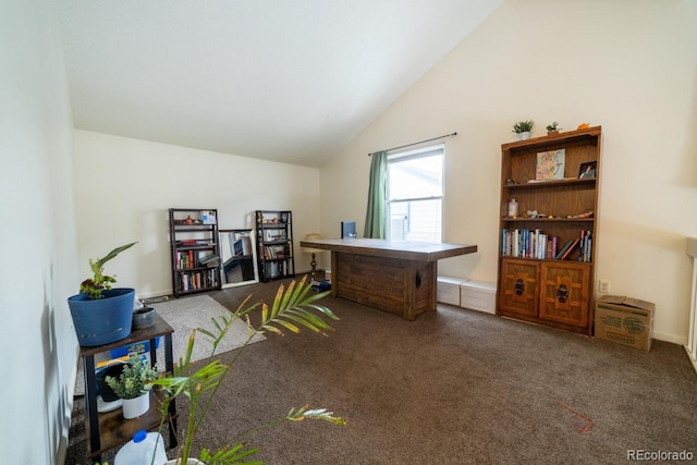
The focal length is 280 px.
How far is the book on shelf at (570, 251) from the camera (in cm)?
264.3
